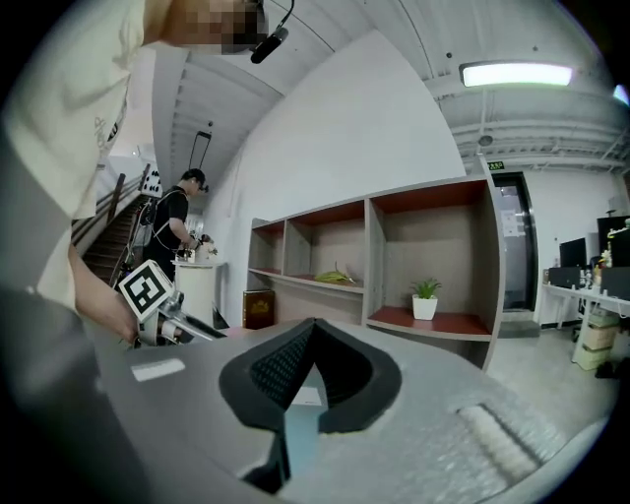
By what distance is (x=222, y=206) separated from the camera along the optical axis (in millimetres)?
1958

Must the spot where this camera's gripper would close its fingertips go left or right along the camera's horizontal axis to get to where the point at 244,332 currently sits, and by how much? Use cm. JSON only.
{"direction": "left", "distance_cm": 30.3}

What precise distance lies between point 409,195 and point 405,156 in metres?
0.22

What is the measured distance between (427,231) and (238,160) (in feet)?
7.59

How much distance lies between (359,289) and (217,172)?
360.8cm

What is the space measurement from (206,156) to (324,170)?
283.0 cm

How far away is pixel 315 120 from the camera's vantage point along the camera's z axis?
0.72m

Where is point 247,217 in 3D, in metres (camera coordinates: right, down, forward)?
(-0.565, -0.251, 1.176)

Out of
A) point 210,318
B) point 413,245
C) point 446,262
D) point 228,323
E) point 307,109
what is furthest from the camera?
point 228,323

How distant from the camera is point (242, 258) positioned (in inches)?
45.30

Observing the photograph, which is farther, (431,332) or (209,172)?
(209,172)

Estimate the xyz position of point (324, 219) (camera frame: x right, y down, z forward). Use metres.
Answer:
(0.033, -0.097, 0.509)

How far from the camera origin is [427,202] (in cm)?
29.7

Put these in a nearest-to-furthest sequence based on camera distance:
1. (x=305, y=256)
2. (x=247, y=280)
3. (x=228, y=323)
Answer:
(x=305, y=256) < (x=247, y=280) < (x=228, y=323)

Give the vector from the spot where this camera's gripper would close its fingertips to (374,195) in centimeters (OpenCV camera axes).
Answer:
(14.1, -16.8, 20.4)

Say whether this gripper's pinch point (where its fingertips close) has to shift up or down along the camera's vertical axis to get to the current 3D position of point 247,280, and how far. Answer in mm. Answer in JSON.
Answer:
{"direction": "down", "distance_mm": 116}

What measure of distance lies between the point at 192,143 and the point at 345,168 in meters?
2.80

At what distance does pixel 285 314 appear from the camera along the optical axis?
0.69m

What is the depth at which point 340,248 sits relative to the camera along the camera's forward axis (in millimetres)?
519

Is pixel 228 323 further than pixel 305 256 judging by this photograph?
Yes

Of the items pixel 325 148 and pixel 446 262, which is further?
pixel 325 148

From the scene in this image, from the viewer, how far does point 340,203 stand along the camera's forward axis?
373mm

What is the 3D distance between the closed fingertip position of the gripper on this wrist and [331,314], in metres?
0.46

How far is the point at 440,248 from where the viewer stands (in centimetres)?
30.8

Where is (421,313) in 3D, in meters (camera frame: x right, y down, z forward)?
(0.226, 0.141, 0.259)

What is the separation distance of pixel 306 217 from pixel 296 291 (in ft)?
1.13

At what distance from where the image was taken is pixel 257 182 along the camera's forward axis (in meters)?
1.14
